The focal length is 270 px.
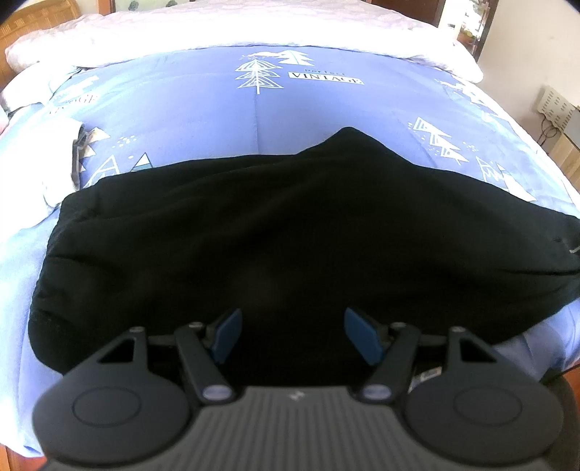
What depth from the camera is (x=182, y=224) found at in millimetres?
200

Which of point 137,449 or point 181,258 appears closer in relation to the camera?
point 137,449

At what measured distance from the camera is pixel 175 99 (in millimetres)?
392

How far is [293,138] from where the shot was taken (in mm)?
344

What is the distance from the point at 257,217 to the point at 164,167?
12.6 centimetres

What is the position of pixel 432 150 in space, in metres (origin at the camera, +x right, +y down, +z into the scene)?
(0.223, -0.172, 0.383)

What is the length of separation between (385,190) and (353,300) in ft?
0.41

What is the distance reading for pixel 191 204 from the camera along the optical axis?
20.9cm

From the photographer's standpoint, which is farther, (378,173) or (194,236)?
(378,173)

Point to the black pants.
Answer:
[253, 232]

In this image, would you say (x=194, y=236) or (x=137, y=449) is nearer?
(x=137, y=449)

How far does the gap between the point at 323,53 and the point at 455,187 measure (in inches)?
24.70

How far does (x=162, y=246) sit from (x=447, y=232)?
10.07 inches

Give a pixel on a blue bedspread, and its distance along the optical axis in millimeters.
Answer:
(217, 105), 382 millimeters

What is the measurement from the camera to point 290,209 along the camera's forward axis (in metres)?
0.22

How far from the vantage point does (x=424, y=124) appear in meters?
0.44

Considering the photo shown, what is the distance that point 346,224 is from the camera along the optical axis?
223 mm

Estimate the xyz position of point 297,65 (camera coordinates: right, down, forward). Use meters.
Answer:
(-0.003, -0.458, 0.532)

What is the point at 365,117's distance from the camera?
41.0cm
